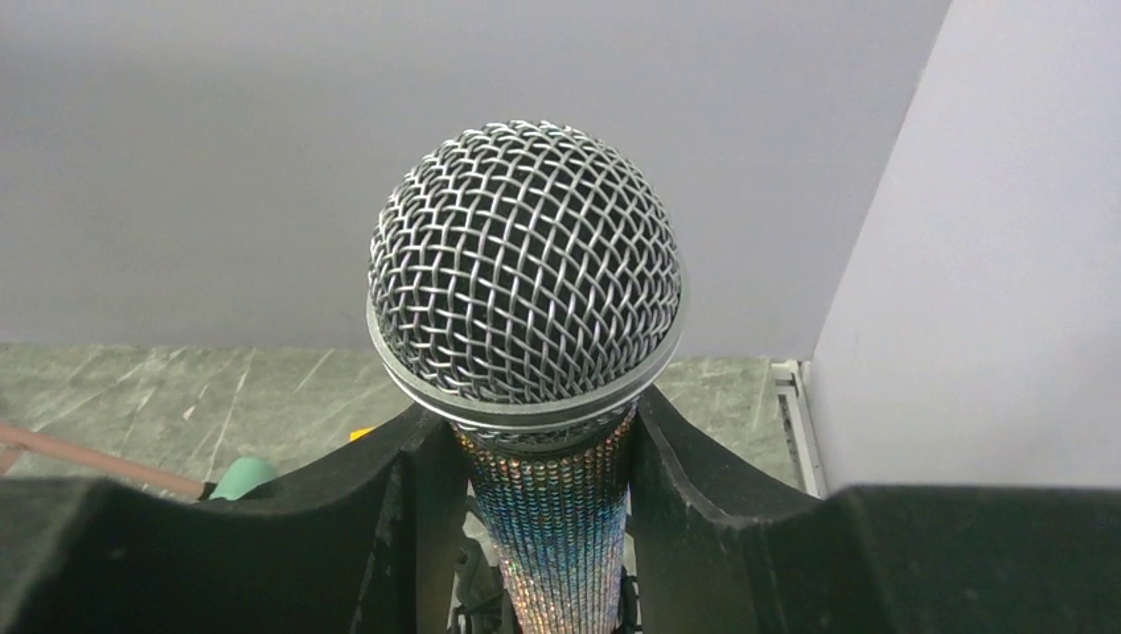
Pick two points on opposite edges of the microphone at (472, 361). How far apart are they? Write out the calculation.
Actual size ≈ 4.1 cm
Edge pixels: (374, 340), (635, 398)
Size in pixels = √((635 - 374)² + (398 - 340)²) = 267 px
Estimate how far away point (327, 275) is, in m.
0.568
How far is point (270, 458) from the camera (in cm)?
55.0
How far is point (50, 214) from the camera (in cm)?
54.3
